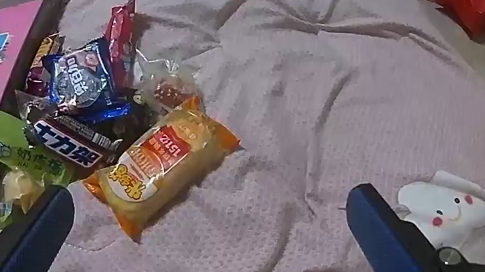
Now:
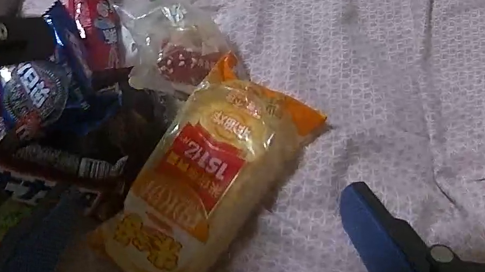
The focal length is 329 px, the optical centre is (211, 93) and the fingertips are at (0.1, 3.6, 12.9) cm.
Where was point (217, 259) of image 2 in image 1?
[161, 207]
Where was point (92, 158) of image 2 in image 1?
[101, 134]
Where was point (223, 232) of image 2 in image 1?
[170, 187]
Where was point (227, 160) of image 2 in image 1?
[180, 147]
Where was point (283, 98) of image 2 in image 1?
[218, 125]
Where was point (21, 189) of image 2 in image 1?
[53, 139]
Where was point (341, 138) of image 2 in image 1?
[246, 155]
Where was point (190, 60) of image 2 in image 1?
[174, 94]
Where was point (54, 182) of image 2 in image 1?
[75, 141]
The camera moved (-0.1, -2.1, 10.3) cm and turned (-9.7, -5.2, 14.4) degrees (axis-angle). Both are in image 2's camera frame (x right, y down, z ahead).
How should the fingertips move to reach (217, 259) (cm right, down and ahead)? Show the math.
In image 1: (161, 207)
Lens distortion: large, but it mostly cancels out here
Corrected for the turn = (161, 207) rotated by (9.7, 5.2, -14.4) degrees = (214, 152)
Parallax in y = 152 - 259 = -107 px
Pixels from centre = 152 - 93 = 59 px
Depth = (focal length * move down - pixels from centre * move ahead) / parallax = (329 * (-2.1) - 59 * 10.3) / (-107) = (-690.9 - 607.7) / (-107) = -1298.6 / (-107) = 12.1 cm
Right of the camera ≈ 0.3 cm
Down from the camera ≈ 6.7 cm
From the fingertips = (right, down, depth) - fingertips = (0.3, 6.7, 12.1) - (0.1, 3.6, 12.9) = (0.2, 3.1, -0.8) cm
Between the fingers? no
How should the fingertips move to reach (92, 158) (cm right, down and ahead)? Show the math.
In image 1: (101, 134)
Lens distortion: small
Corrected for the turn = (101, 134) rotated by (9.7, 5.2, -14.4) degrees = (140, 100)
Parallax in y = 100 - 158 = -58 px
Pixels from centre = 100 - 93 = 7 px
Depth = (focal length * move down - pixels from centre * move ahead) / parallax = (329 * (-2.1) - 7 * 10.3) / (-58) = (-690.9 - 72.1) / (-58) = -763 / (-58) = 13.2 cm
Right of the camera ≈ -5.1 cm
Down from the camera ≈ 2.8 cm
From the fingertips = (right, down, depth) - fingertips = (-5.1, 2.8, 13.2) - (0.1, 3.6, 12.9) = (-5.2, -0.8, 0.3) cm
Between the fingers? no
